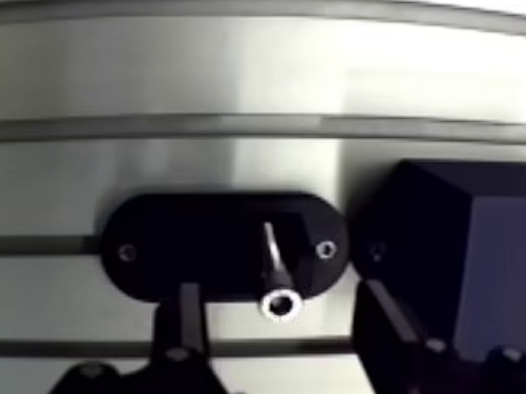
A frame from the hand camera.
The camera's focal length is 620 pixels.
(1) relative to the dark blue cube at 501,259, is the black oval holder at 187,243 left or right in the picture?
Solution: left
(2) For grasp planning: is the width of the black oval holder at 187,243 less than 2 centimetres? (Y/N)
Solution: N
